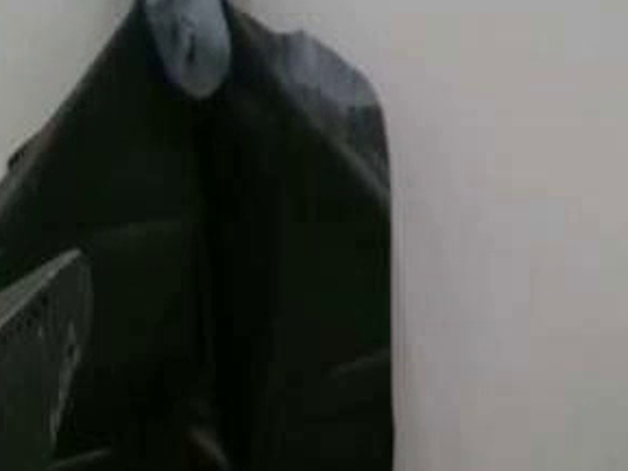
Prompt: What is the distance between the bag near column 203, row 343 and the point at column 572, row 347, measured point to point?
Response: The point at column 572, row 347 lies at a distance from the bag near column 203, row 343 of about 29.2 centimetres.

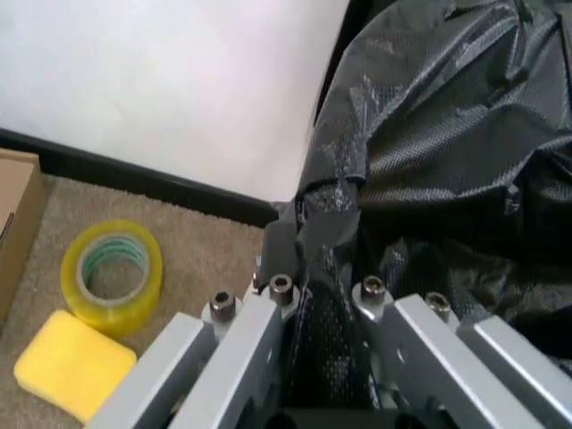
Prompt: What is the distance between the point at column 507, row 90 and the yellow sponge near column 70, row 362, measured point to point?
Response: The yellow sponge near column 70, row 362 lies at a distance from the point at column 507, row 90 of about 44.2 centimetres.

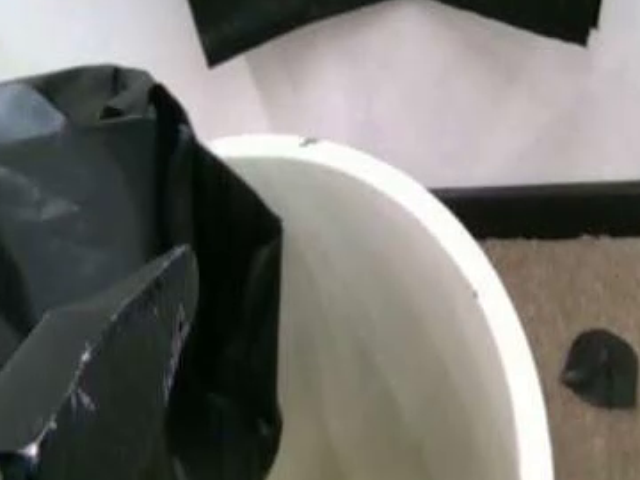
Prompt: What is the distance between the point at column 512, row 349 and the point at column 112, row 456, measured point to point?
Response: The point at column 112, row 456 lies at a distance from the point at column 512, row 349 of about 15.0 centimetres.

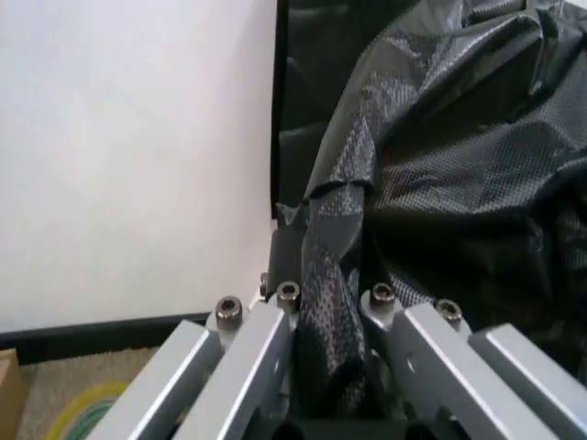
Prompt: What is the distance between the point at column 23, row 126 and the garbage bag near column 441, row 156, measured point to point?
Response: The garbage bag near column 441, row 156 lies at a distance from the point at column 23, row 126 of about 42.8 centimetres.

